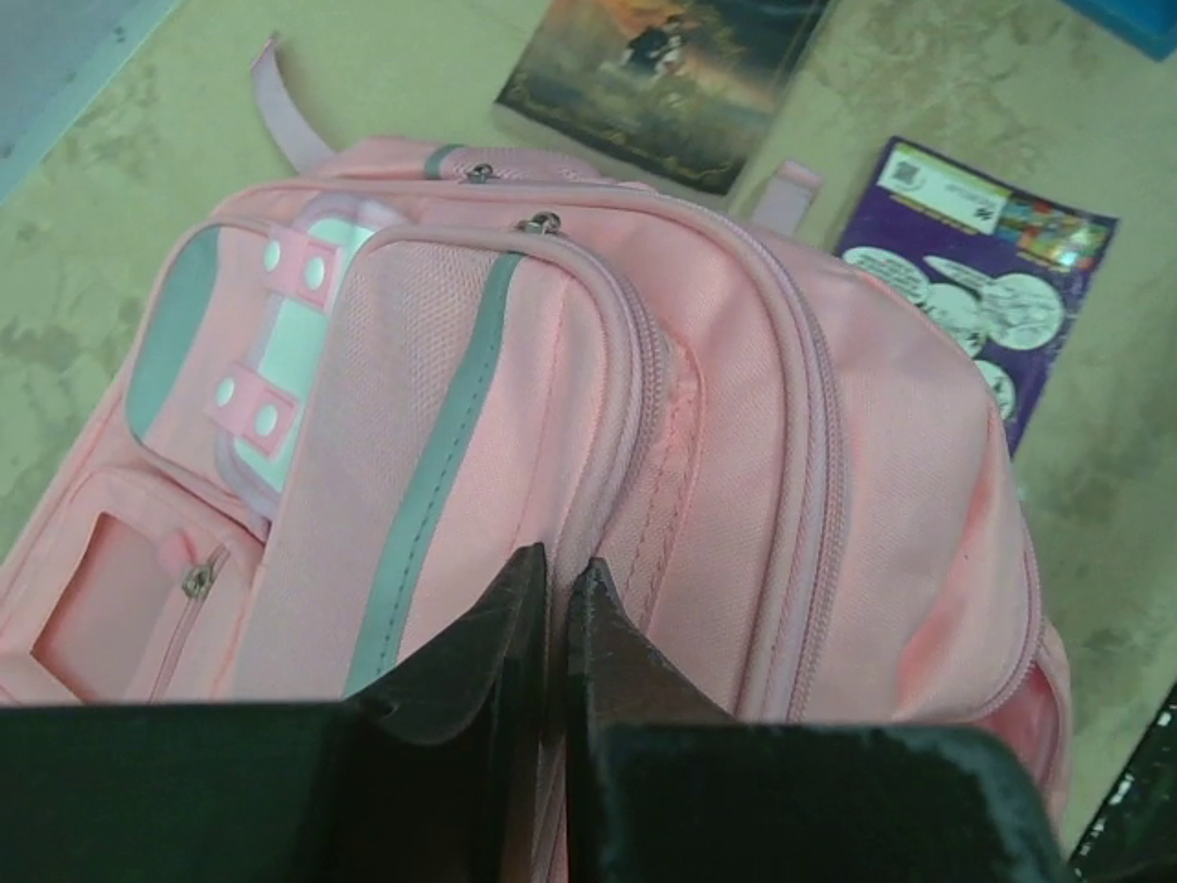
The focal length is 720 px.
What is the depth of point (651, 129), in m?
0.401
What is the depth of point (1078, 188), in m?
0.418
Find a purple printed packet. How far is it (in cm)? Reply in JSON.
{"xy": [999, 262], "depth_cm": 39.5}
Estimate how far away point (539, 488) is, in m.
0.142
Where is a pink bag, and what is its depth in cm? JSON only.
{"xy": [418, 359], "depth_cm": 15.3}
